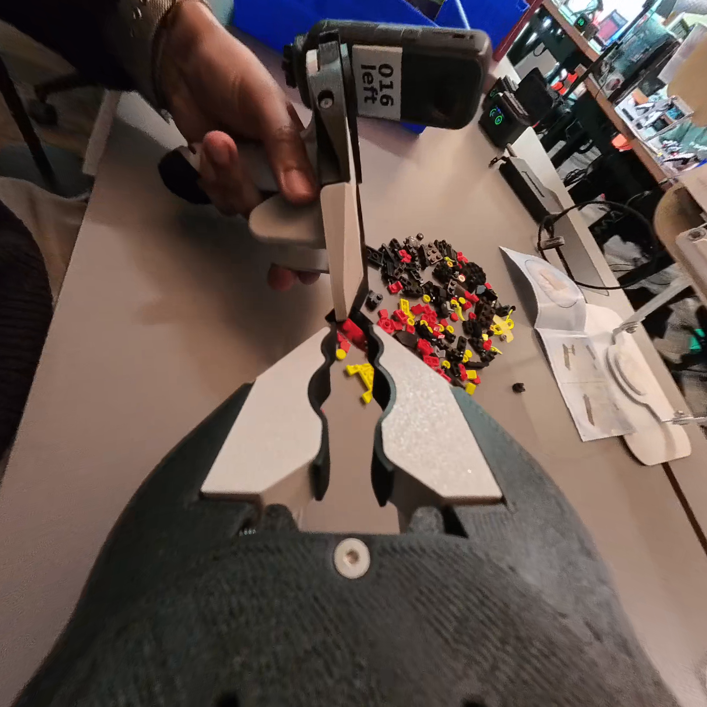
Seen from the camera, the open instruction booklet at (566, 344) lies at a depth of thirty-seven centimetres.
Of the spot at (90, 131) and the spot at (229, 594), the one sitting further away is the spot at (90, 131).
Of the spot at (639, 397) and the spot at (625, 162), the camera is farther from the spot at (625, 162).
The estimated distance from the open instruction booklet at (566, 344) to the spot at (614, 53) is two hundred twenty-eight centimetres.
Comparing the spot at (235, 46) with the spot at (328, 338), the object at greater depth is the spot at (235, 46).
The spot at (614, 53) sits one hundred fifty-seven centimetres from the camera.
